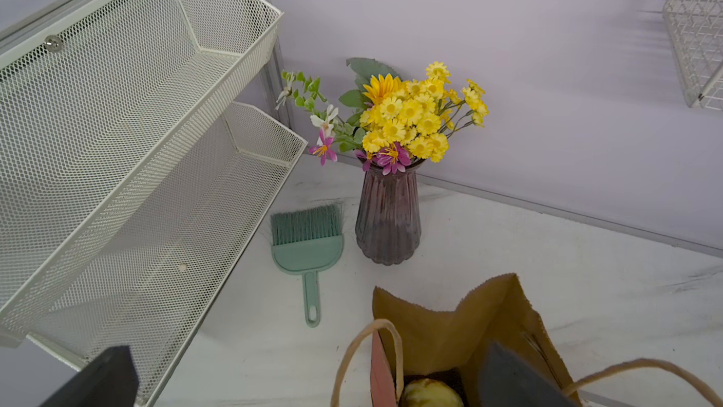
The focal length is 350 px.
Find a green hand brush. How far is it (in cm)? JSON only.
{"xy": [306, 232], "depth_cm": 59.8}
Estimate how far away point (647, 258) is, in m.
0.507
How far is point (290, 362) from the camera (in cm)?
47.6
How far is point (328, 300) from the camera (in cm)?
52.3
